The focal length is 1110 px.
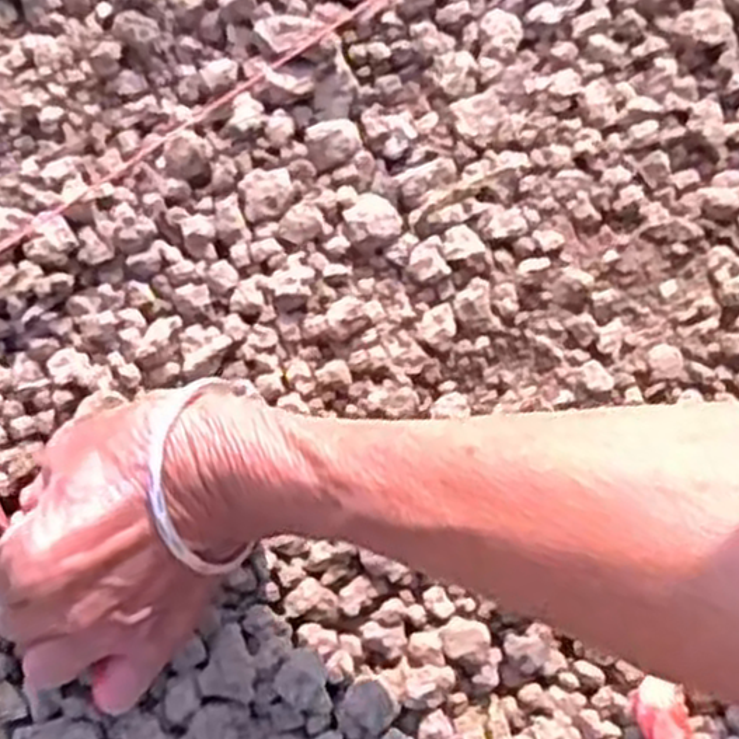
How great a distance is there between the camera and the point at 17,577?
358mm

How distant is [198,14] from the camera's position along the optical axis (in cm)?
47.8

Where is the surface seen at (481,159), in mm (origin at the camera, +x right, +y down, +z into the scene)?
(48, -89, 479)

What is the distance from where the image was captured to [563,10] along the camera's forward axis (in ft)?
1.62

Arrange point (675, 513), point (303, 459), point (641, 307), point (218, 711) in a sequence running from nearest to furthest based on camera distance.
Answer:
point (675, 513) → point (303, 459) → point (218, 711) → point (641, 307)

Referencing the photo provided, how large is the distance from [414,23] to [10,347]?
0.730 ft

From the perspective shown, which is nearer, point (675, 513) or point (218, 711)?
point (675, 513)

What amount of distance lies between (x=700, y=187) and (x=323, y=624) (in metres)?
0.24

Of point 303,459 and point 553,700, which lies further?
point 553,700

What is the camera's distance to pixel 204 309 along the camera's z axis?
456 millimetres

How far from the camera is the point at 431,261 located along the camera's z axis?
459mm

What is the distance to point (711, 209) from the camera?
0.47 metres

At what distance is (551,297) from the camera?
0.46m

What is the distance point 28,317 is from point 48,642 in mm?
131

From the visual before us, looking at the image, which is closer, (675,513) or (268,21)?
(675,513)

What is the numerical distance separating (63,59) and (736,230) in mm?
292

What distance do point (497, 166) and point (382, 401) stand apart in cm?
11.6

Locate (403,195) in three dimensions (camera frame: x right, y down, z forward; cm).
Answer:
(1.4, -7.3, 47.2)

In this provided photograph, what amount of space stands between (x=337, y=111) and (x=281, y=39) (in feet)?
0.12

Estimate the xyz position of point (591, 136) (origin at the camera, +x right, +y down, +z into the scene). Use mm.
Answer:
(94, -98, 477)

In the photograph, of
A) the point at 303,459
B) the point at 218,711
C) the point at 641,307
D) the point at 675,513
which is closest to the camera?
the point at 675,513

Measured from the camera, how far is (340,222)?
46.8cm

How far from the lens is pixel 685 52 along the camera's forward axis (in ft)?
1.59
